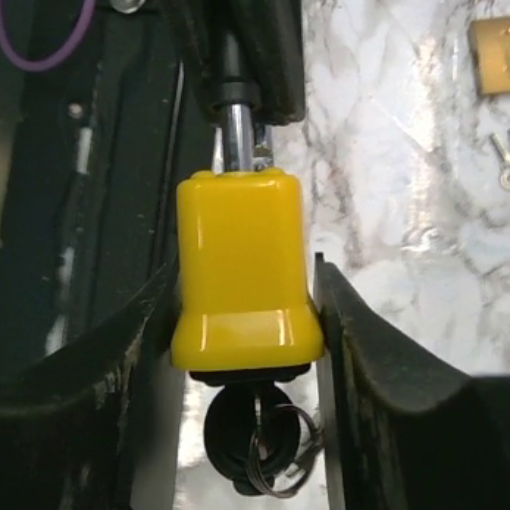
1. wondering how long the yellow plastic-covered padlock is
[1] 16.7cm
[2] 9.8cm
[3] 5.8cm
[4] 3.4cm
[4] 3.4cm
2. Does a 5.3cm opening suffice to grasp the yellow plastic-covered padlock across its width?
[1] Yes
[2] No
[1] Yes
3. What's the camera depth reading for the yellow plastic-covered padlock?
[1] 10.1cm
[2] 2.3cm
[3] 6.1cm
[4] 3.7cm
[1] 10.1cm
